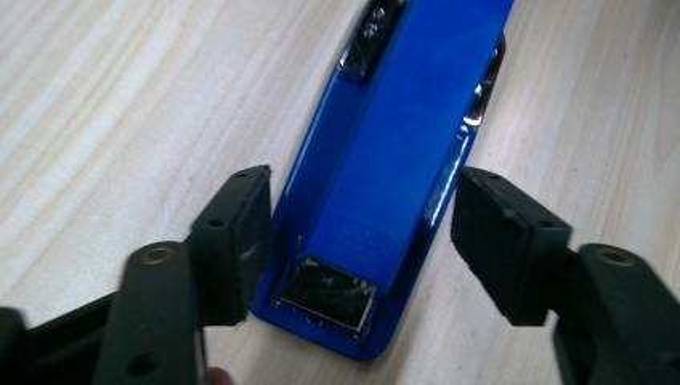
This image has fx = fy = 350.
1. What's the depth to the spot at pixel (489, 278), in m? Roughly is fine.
0.08 metres
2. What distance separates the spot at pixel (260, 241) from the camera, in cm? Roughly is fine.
8 centimetres
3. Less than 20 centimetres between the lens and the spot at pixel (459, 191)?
yes
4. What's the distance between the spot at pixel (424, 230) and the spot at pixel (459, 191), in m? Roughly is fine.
0.02 metres
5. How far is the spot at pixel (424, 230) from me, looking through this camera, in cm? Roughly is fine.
10 centimetres
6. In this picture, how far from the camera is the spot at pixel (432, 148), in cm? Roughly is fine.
8 centimetres
